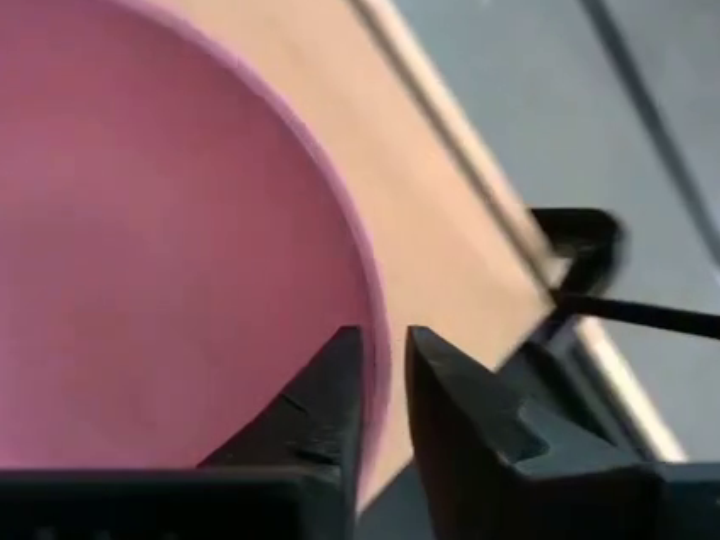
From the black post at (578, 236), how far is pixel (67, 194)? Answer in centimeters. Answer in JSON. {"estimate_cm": 24.4}
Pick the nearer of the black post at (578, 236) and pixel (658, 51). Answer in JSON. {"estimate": "black post at (578, 236)"}
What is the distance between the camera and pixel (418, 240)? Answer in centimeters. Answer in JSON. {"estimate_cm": 22.0}
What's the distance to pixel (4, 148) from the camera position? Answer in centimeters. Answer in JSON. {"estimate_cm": 12.2}
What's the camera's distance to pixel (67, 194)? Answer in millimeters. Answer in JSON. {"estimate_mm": 126}
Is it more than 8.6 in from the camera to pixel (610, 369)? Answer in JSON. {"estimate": true}
